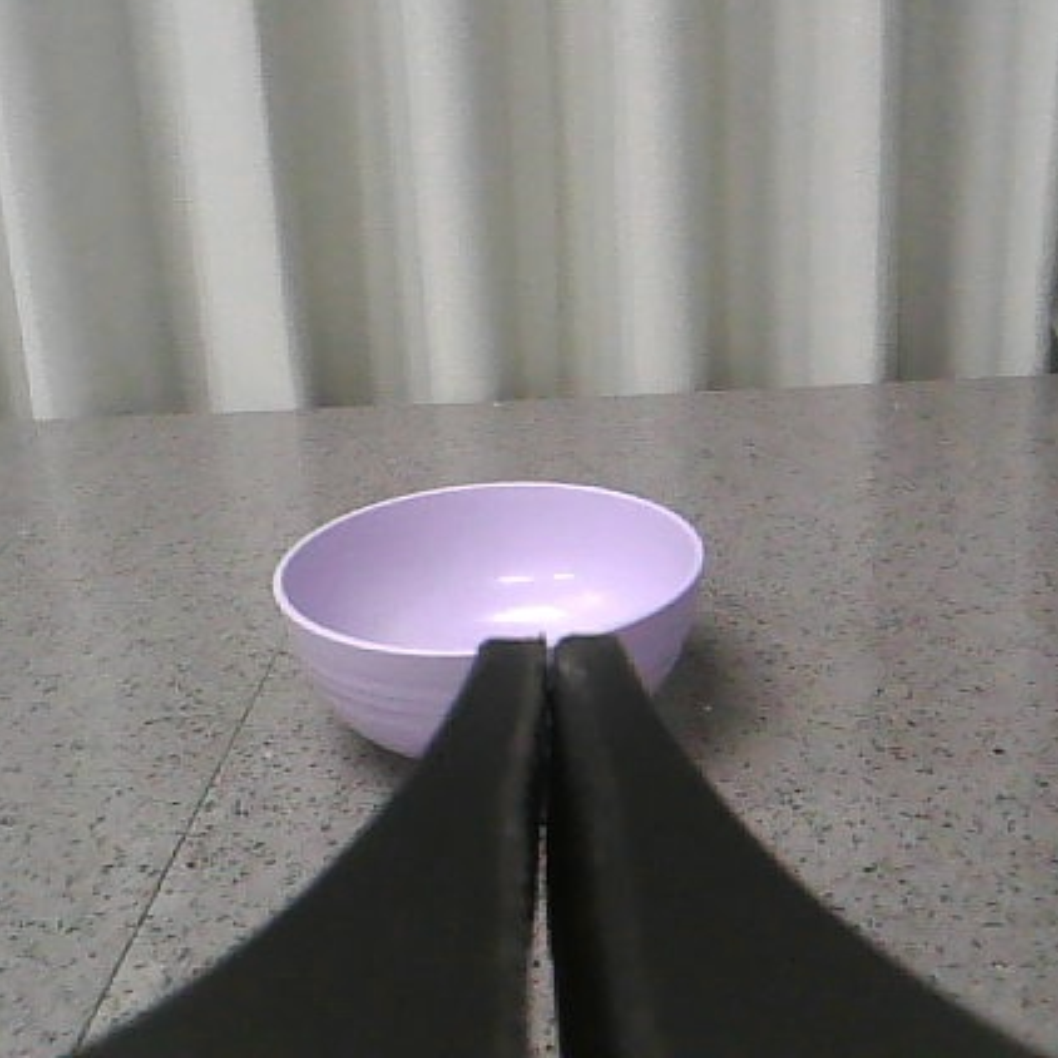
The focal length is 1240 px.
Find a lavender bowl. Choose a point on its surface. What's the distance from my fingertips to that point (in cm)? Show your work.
Where the fingertips would meet: at (556, 727), depth ≈ 12.0 cm
Lavender bowl: at (389, 595), depth ≈ 42.7 cm
Forward = object depth - fingertip depth = 42.7 - 12.0 = 30.7 cm
Right of the fingertips ≈ -5.7 cm
Down from the fingertips ≈ 3.1 cm
Total distance = sqrt(forward^2 + right^2 + down^2) = sqrt(30.7^2 + (-5.7)^2 + 3.1^2) = 31.4 cm
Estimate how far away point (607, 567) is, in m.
0.430
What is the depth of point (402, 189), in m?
0.766
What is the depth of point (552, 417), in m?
0.733
